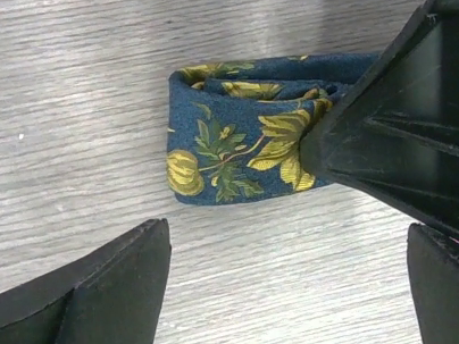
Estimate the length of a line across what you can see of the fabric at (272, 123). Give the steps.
Real size ≈ 5.1 cm
Edge pixels: (268, 58), (278, 195)
Size in pixels = √((278 − 268)² + (195 − 58)²) = 137 px
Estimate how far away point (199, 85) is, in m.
0.172
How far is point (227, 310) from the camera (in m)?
0.217
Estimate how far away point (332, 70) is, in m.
0.187
